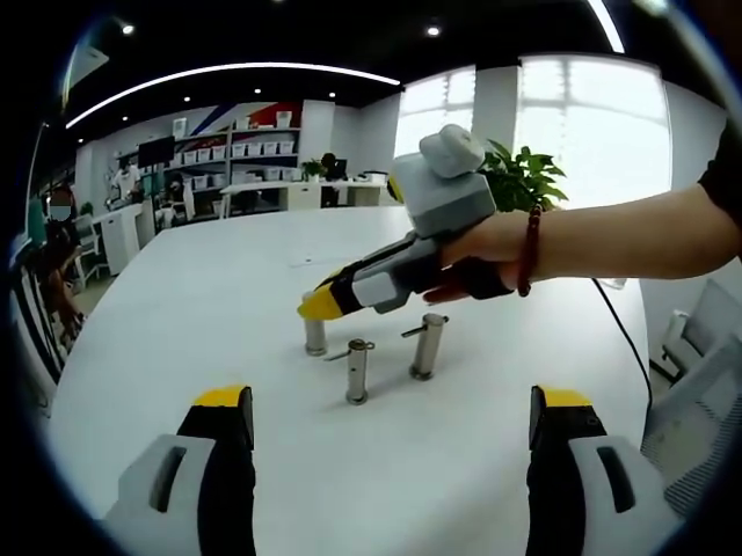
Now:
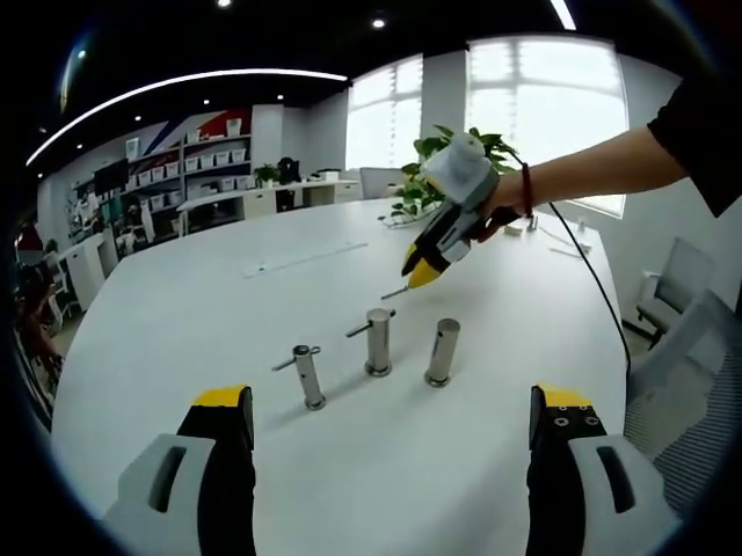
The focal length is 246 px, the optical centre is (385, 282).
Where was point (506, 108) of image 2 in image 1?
[555, 128]
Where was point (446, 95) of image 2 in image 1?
[498, 110]
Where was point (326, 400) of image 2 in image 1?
[367, 396]
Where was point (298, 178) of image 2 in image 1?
[344, 177]
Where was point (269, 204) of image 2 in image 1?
[313, 198]
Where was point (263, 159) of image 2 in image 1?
[311, 154]
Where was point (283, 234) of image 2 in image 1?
[330, 229]
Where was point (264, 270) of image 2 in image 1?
[311, 262]
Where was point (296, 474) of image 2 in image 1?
[327, 466]
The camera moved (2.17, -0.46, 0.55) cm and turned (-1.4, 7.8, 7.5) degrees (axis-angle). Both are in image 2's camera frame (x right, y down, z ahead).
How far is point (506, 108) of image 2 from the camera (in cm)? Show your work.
In image 1: (555, 128)
Lens distortion: too large to triangulate
Depth: about 188.6 cm
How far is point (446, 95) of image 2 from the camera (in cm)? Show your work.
In image 1: (498, 110)
Lens distortion: too large to triangulate
Depth: about 229.1 cm
